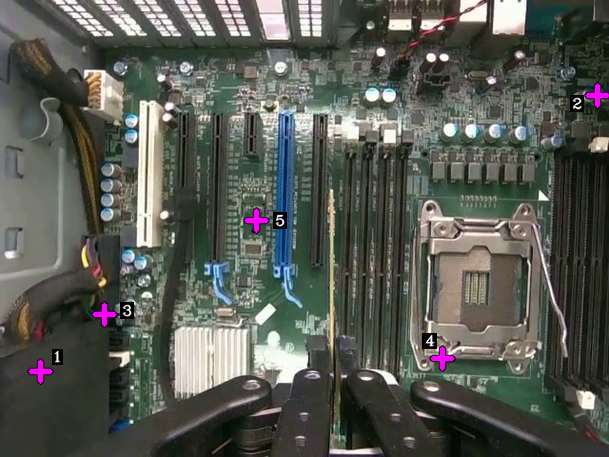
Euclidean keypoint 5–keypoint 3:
104 mm.
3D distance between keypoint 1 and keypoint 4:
211 mm.
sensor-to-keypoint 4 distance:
228 mm.
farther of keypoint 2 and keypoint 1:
Keypoint 2.
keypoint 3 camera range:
217 mm.
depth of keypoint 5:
232 mm.
